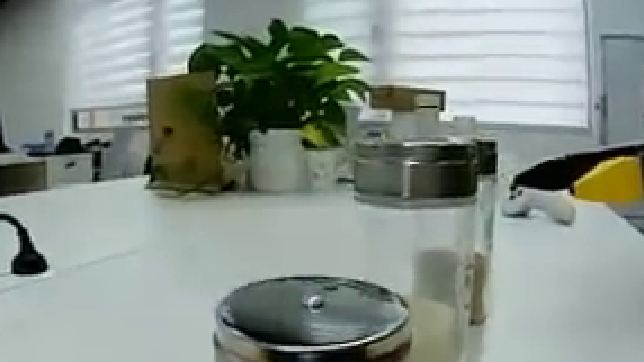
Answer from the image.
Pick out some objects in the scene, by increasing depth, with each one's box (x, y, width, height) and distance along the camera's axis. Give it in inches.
green potted plant: [189, 20, 178, 171]; 35.4 in
brown cardboard box: [146, 72, 79, 119]; 36.3 in

